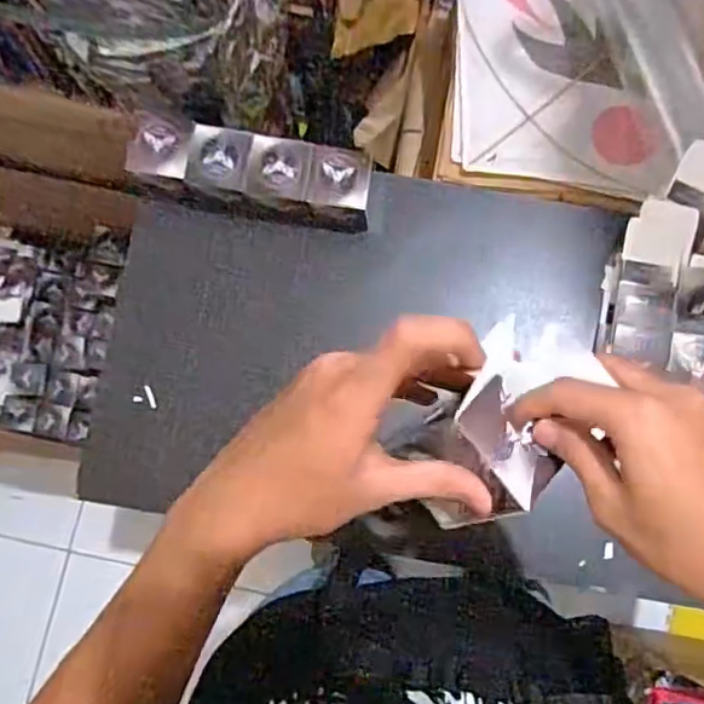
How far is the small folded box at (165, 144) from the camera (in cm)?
68.6
